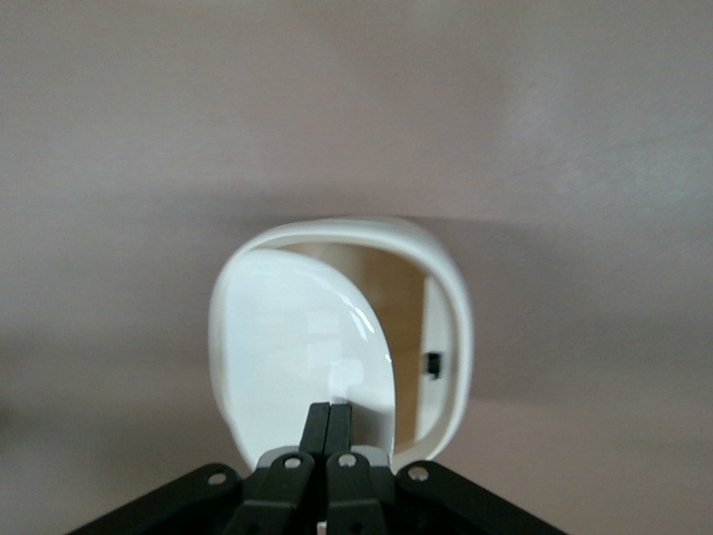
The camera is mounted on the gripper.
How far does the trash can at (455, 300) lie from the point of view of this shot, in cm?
About 19.7 centimeters.

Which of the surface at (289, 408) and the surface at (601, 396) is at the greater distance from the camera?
The surface at (601, 396).

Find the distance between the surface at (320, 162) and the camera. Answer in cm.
About 33.3 centimeters.

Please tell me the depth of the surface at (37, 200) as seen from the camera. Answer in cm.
About 38.7 centimeters.

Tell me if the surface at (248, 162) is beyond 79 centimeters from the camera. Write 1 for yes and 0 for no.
0

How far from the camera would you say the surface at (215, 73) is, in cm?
About 33.4 centimeters.

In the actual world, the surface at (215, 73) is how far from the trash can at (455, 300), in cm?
About 26.8 centimeters.

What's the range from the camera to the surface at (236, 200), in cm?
About 35.1 centimeters.

